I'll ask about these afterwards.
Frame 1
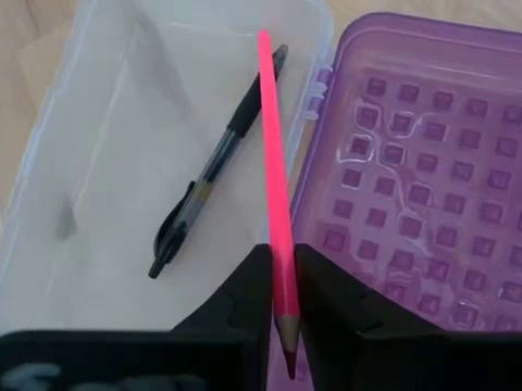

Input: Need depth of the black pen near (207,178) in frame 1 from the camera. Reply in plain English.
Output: About 187 mm from the camera.
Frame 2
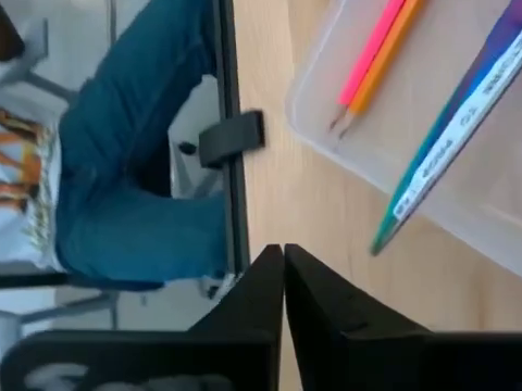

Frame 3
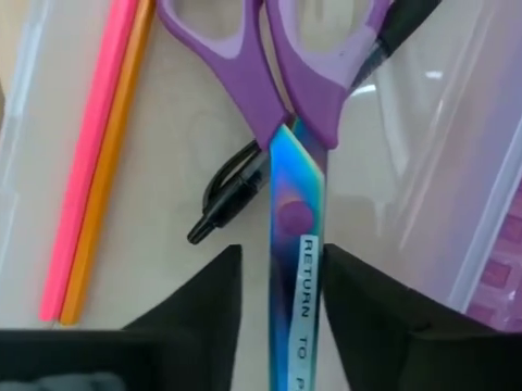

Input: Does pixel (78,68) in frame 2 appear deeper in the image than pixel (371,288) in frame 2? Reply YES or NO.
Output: YES
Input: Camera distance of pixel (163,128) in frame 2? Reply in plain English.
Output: It's roughly 684 mm from the lens.
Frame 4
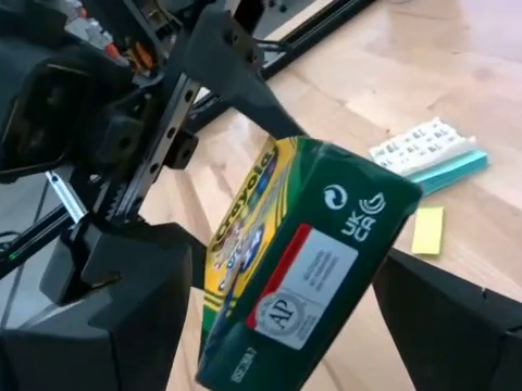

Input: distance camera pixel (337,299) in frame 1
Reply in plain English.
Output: It's 70 mm away.
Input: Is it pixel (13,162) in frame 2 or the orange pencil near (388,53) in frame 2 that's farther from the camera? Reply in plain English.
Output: Pixel (13,162) in frame 2 is more distant.
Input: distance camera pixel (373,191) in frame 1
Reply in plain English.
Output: Pixel (373,191) in frame 1 sits about 180 mm away.
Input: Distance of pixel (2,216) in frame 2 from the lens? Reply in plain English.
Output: It's roughly 606 mm from the lens.
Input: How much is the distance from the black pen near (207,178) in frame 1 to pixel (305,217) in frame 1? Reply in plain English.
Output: I get 56 mm.
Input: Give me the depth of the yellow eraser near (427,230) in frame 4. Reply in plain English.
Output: The camera is 292 mm from the yellow eraser near (427,230) in frame 4.
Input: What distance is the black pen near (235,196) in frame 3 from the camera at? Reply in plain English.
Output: Its depth is about 119 mm.
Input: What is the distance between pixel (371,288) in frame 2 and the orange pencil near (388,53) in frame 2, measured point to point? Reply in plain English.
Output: I get 114 mm.
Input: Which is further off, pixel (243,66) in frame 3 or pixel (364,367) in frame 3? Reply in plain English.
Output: Pixel (243,66) in frame 3, by depth.
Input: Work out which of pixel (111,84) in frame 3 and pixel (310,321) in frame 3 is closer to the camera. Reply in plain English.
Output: Pixel (310,321) in frame 3 is closest.
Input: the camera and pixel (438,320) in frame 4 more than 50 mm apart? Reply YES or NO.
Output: YES
